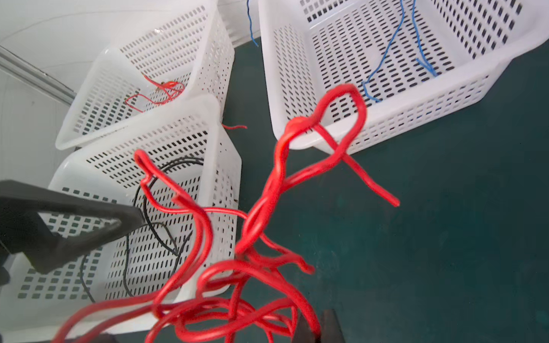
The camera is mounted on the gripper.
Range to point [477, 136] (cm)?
~25.4 centimeters

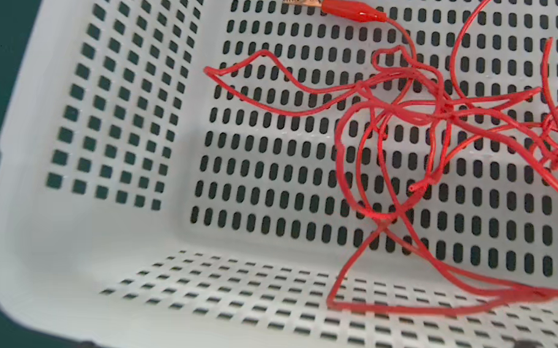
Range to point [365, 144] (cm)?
~25.8 centimeters

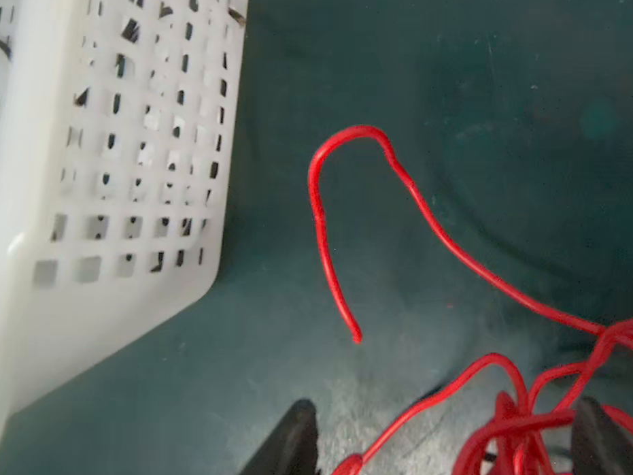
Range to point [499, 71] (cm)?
~15.8 centimeters

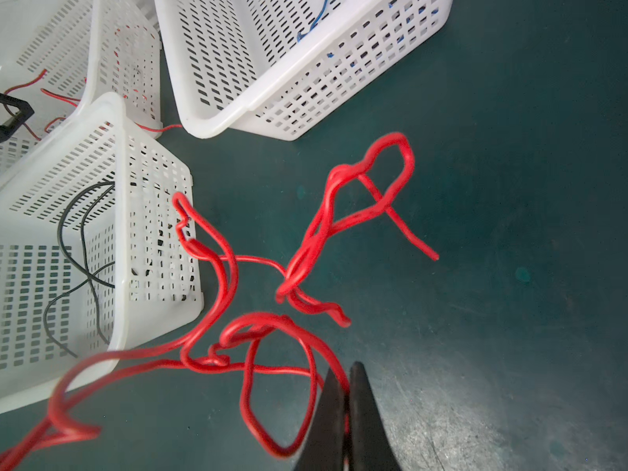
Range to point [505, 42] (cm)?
~19.6 centimeters

